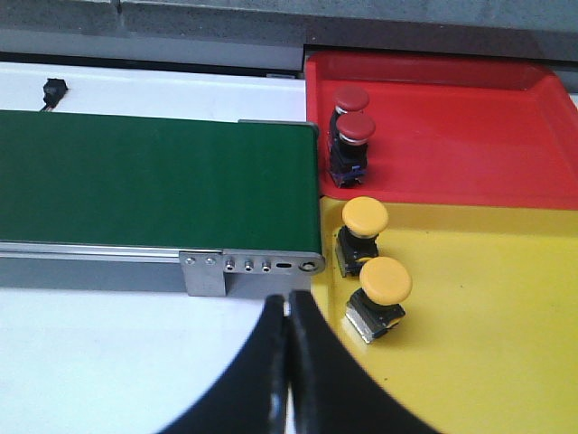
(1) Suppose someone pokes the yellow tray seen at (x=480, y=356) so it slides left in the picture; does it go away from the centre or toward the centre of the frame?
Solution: toward the centre
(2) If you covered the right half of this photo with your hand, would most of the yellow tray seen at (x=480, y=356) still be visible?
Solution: no
